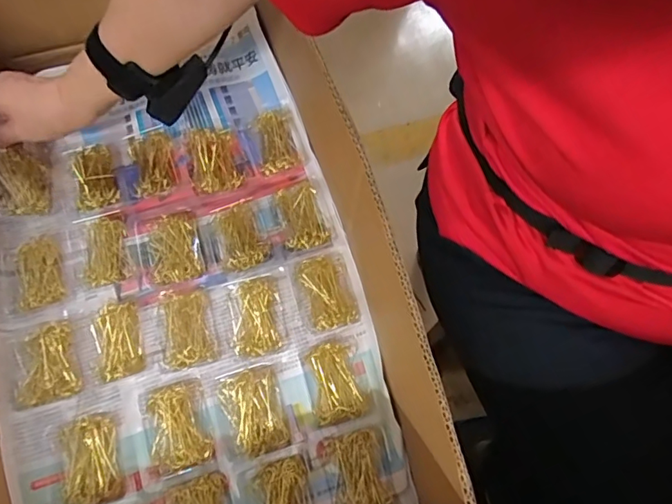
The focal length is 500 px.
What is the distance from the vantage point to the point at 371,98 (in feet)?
3.793

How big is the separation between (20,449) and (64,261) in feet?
0.588

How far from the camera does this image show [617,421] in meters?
0.544

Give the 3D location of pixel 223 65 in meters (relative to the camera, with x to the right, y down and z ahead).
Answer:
(-0.133, -0.219, 0.593)

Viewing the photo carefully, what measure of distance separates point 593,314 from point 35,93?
1.697ft

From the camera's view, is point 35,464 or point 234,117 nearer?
point 35,464

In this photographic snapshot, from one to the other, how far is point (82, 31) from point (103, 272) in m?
0.310

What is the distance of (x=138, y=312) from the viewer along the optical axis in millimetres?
484

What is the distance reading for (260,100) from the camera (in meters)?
0.578

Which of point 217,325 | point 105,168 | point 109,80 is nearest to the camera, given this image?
point 109,80

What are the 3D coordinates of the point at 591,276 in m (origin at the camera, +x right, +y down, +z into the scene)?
(0.192, 0.018, 0.378)

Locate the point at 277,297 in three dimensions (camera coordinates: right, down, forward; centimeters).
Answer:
(-5.8, 4.5, 49.5)

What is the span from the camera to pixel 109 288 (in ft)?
1.640

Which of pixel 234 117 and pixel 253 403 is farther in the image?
pixel 234 117

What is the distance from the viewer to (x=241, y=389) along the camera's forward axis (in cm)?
45.4

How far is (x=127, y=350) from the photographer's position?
47.2cm

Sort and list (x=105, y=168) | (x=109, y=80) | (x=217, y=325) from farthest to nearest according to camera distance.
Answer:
(x=105, y=168)
(x=217, y=325)
(x=109, y=80)

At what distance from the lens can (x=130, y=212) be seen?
0.523 m

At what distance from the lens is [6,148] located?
1.670 feet

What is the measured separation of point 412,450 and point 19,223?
0.449 m

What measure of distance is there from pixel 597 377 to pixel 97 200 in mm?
490

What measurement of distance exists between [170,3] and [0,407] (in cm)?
37.0
